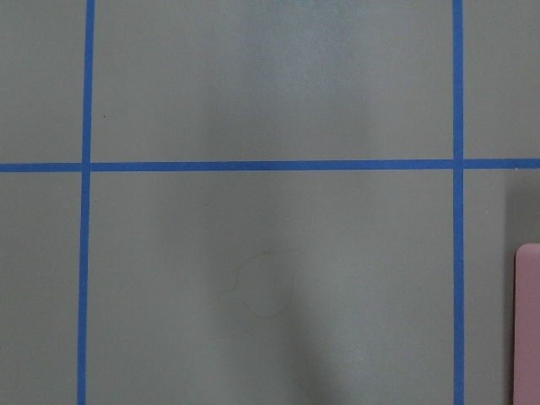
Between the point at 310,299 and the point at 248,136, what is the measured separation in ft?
0.61

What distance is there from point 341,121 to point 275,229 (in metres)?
0.13

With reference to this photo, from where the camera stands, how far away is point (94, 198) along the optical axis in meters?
0.44

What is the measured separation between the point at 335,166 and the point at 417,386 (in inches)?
9.42

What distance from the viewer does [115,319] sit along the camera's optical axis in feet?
1.41

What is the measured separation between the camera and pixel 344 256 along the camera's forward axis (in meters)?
0.41

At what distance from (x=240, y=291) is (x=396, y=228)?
0.18m

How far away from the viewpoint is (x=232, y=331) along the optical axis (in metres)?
0.42

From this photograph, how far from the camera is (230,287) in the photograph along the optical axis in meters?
0.42

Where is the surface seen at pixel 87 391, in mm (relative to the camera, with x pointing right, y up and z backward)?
(-203, -211, -430)

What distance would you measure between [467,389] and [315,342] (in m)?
0.16

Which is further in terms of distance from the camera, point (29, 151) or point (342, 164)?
point (29, 151)

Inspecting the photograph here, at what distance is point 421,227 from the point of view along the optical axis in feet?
1.31

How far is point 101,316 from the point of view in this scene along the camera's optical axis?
16.98 inches

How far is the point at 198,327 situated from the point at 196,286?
44 millimetres

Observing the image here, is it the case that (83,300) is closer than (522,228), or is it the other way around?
(522,228)

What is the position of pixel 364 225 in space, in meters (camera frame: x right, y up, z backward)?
(0.097, -0.025, -0.406)

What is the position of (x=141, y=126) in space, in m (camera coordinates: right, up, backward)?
(-0.144, 0.082, -0.433)

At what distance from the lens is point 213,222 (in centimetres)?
42.2

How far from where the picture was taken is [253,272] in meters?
0.42

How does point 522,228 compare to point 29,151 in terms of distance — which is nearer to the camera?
point 522,228
